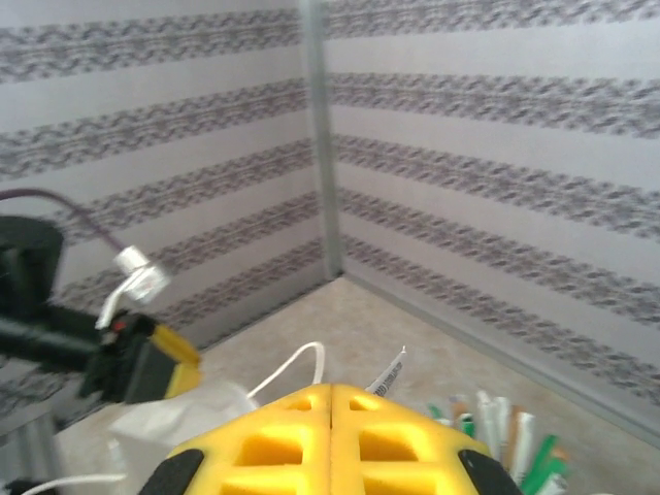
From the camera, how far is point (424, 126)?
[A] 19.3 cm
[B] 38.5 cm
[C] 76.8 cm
C
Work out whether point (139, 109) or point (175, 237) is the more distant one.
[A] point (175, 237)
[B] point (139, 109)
A
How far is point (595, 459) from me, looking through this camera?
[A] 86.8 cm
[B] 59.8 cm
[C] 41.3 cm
B
